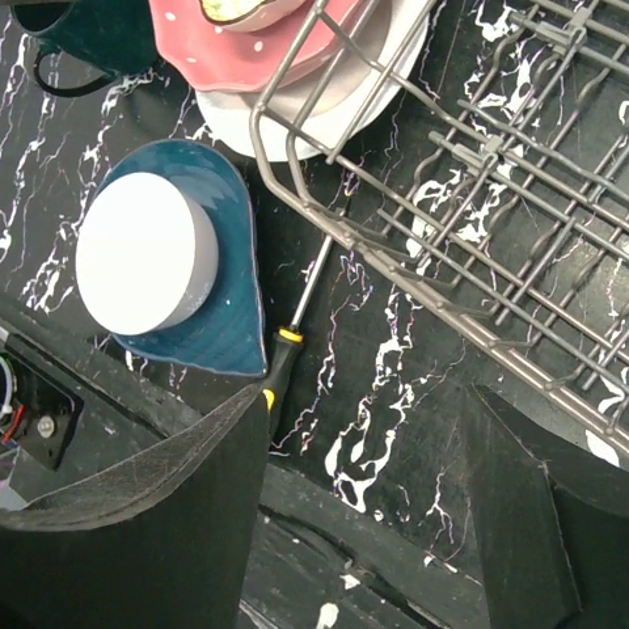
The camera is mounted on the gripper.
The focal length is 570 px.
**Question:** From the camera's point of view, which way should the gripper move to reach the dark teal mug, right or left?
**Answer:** Left.

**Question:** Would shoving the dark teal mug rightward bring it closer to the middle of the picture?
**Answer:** Yes.

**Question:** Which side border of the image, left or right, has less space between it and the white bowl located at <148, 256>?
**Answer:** Left.

